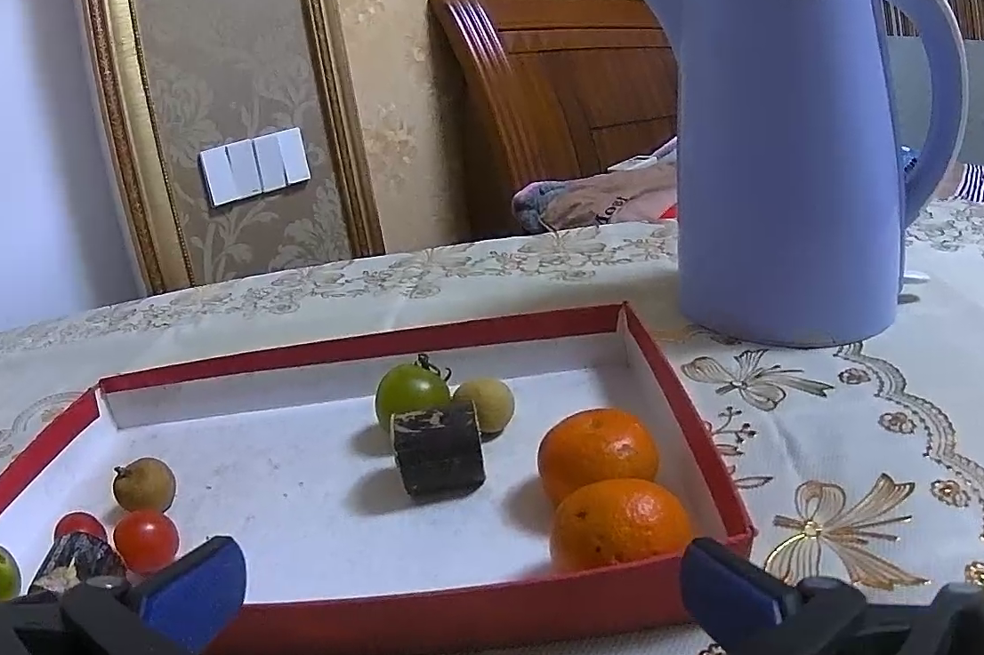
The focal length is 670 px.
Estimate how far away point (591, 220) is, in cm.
104.8
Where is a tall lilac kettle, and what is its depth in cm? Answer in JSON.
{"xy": [800, 201], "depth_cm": 32.1}
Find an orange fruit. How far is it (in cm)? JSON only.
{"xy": [612, 522], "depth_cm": 18.7}
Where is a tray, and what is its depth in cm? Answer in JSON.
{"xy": [276, 449], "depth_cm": 33.1}
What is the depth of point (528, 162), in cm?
120.4
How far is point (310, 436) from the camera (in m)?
0.337
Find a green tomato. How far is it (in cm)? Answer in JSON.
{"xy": [415, 385], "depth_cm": 30.1}
